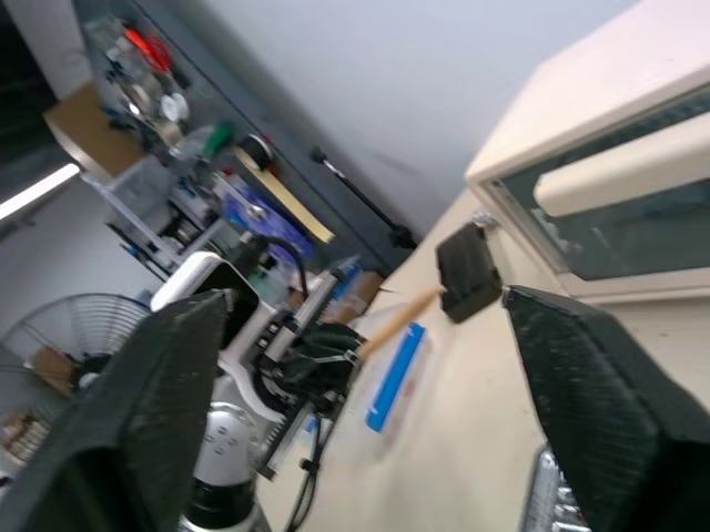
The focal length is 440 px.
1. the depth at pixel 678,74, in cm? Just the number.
23.4
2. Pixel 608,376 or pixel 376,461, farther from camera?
pixel 376,461
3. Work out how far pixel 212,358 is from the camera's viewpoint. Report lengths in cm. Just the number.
9.3
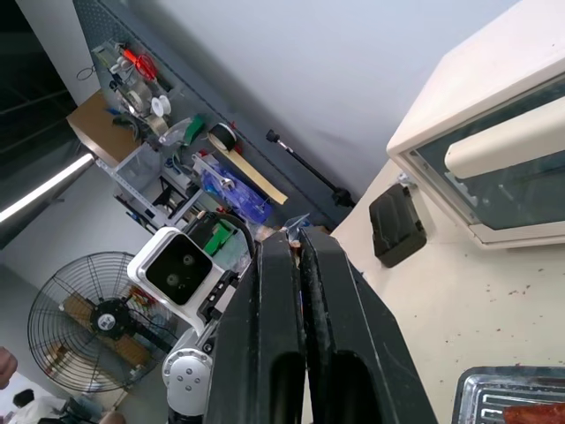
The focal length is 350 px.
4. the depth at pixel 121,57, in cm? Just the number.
129.7
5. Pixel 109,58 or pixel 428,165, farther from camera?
pixel 109,58
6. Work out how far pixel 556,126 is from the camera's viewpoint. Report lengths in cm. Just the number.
23.0
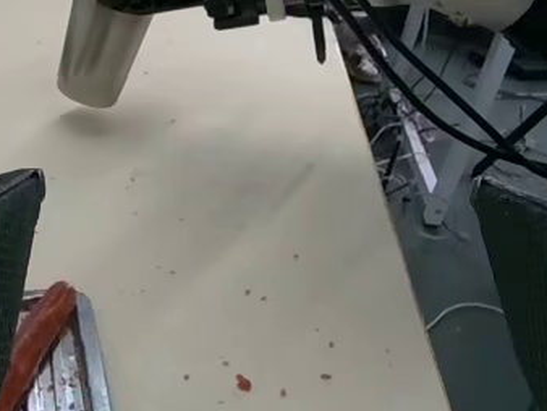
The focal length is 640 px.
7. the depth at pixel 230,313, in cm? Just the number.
35.7
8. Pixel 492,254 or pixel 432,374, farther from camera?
pixel 432,374
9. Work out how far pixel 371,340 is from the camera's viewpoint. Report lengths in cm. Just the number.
36.3
